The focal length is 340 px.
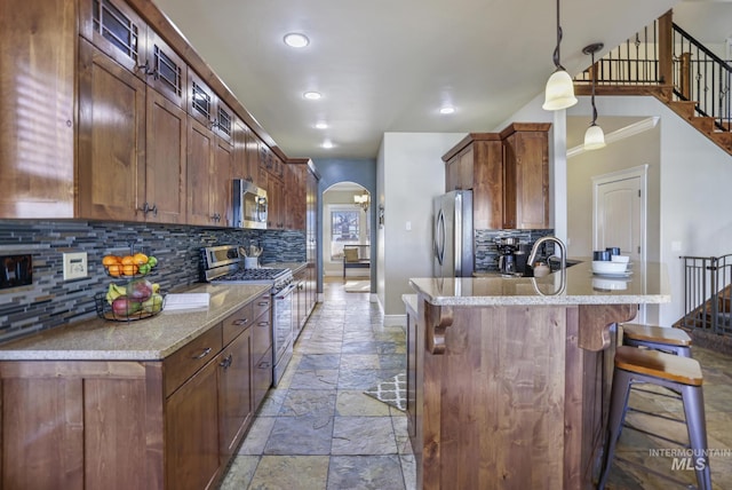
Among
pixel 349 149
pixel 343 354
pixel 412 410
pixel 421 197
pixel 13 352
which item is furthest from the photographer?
pixel 349 149

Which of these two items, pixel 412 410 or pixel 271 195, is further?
pixel 271 195

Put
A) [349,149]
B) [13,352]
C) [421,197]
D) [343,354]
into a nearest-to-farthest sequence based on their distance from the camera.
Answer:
[13,352]
[343,354]
[421,197]
[349,149]

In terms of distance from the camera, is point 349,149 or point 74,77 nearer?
point 74,77

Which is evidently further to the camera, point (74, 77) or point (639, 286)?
point (639, 286)

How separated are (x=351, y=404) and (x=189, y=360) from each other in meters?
1.57

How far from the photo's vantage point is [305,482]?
181 cm

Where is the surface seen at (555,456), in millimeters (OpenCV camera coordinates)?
(850, 948, 1513)

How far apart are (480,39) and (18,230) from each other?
9.63ft

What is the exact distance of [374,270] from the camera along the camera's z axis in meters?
6.60

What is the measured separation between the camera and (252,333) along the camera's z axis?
2.28m

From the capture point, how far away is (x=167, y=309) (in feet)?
5.76

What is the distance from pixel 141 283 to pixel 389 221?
12.0 feet

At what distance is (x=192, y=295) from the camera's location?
1879 mm

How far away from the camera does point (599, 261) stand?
1944mm

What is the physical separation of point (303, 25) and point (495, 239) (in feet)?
10.0

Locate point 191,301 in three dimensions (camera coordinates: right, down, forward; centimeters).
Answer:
(-96, 31, 186)

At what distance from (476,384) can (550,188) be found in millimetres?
2576

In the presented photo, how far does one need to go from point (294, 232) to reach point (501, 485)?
4.25 metres

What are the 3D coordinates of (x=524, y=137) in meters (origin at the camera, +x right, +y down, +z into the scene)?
(1.59, -1.07, 3.37)

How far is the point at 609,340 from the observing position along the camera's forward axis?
4.82 feet

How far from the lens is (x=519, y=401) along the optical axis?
1.51 m

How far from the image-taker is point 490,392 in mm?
1503
